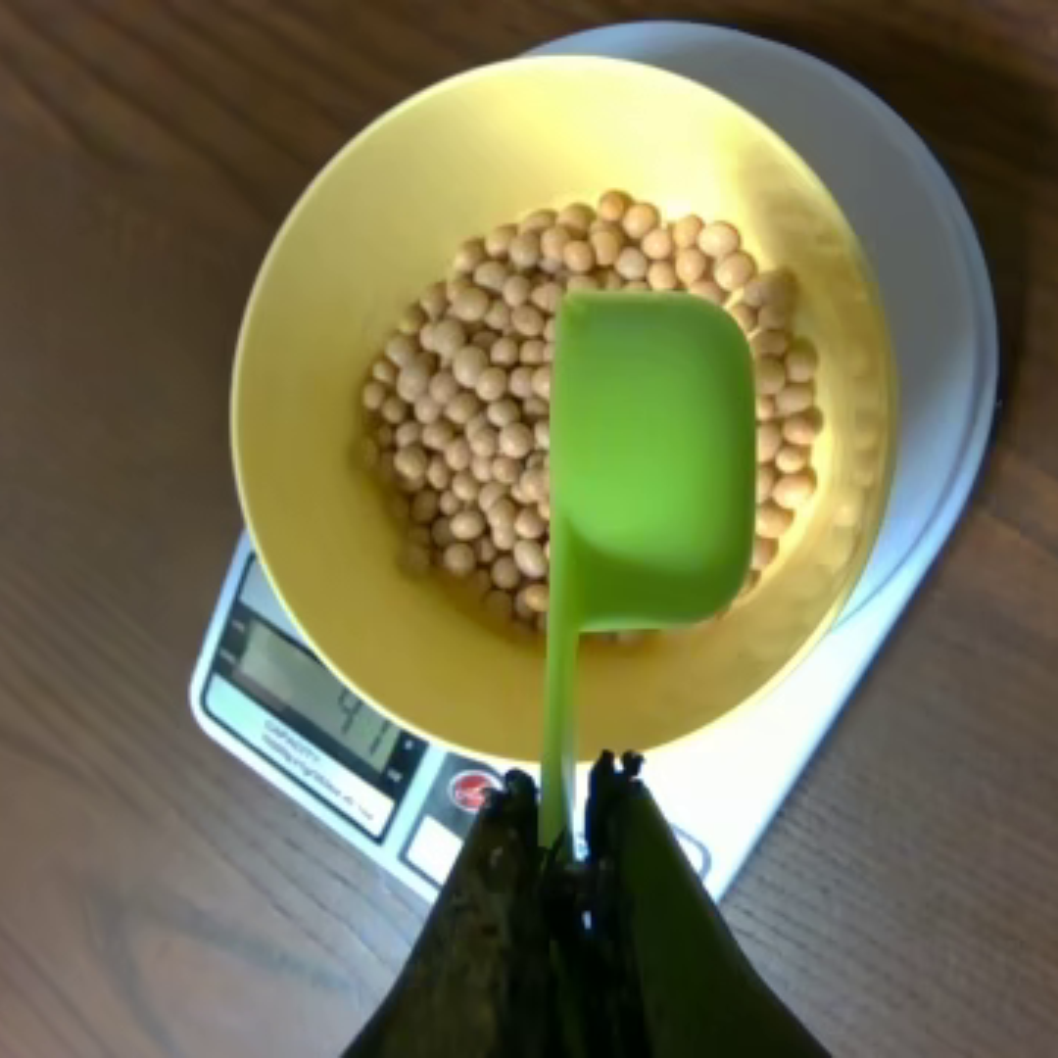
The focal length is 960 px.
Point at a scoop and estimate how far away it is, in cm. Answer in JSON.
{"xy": [650, 424], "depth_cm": 10.7}
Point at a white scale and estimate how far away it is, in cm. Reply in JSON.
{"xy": [383, 783], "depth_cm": 24.9}
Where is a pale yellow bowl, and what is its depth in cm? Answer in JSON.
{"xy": [533, 133], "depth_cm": 17.2}
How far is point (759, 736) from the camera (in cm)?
20.9
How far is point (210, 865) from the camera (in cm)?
29.1
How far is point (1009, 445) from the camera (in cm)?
21.0
